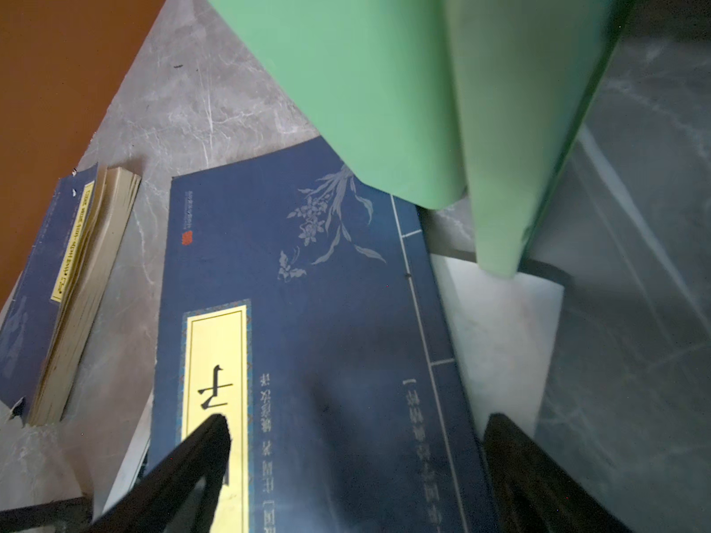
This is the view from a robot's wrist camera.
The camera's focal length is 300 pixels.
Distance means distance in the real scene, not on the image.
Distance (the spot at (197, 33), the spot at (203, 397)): 30.5 cm
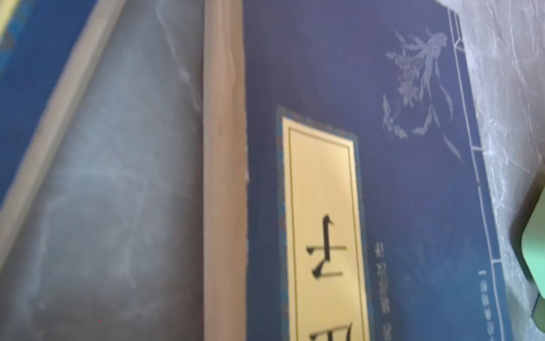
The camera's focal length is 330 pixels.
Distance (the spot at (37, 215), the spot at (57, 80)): 3.1 cm
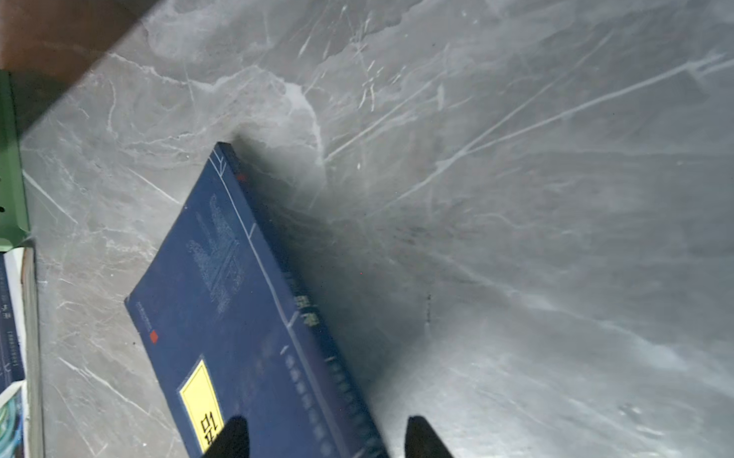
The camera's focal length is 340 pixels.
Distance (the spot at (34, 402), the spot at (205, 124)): 29.0 cm
